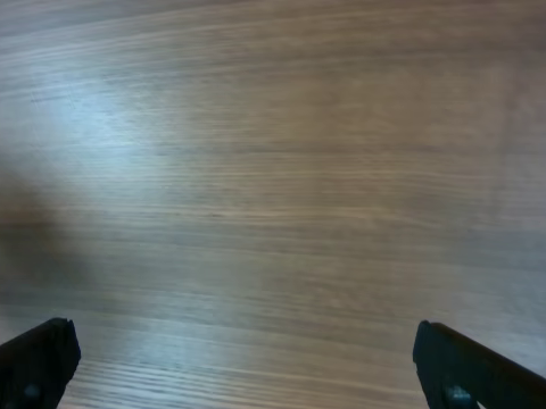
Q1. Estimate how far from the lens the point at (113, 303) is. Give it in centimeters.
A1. 30.1

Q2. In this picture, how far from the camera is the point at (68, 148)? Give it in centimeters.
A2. 28.6

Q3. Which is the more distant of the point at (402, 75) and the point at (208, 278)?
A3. point at (208, 278)

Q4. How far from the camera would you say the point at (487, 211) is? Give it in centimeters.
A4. 24.5

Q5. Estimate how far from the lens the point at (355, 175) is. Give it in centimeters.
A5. 25.4

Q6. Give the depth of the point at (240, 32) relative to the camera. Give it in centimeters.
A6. 25.2

